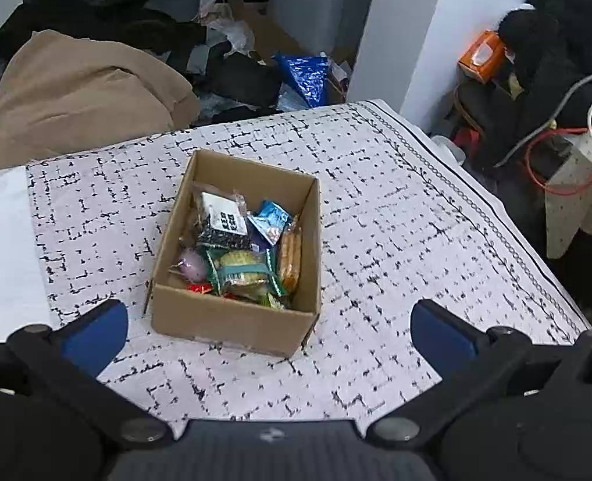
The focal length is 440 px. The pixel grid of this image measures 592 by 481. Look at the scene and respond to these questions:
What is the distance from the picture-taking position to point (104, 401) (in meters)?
0.07

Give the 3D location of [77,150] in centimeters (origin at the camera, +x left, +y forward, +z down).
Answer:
(37.5, 66.2, -14.9)

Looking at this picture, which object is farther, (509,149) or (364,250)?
(509,149)

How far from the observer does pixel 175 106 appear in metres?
1.02

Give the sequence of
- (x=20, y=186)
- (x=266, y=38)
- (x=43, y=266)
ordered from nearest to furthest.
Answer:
1. (x=43, y=266)
2. (x=20, y=186)
3. (x=266, y=38)

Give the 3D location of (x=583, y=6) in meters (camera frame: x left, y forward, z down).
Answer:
(-0.791, 0.843, -0.599)

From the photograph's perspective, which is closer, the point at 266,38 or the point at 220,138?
the point at 220,138

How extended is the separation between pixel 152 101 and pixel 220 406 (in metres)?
0.67

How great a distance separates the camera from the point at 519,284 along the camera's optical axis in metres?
0.58

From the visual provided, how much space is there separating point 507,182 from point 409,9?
0.52 m

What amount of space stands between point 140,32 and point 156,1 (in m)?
0.43

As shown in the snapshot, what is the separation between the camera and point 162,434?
6.0cm

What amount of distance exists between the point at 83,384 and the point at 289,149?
24.70 inches

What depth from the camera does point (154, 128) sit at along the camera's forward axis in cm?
77.2

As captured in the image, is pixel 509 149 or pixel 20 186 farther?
pixel 509 149

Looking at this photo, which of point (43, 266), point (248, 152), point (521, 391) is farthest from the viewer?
point (248, 152)

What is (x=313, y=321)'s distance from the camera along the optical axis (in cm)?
38.6

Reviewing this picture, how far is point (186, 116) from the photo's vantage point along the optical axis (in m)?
1.06

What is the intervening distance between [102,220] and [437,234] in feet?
1.52

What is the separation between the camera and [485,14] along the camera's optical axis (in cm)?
100.9

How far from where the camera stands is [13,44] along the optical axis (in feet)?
4.19

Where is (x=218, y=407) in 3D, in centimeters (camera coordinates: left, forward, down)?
(7.3, 39.7, 16.5)

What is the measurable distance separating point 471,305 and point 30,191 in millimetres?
620
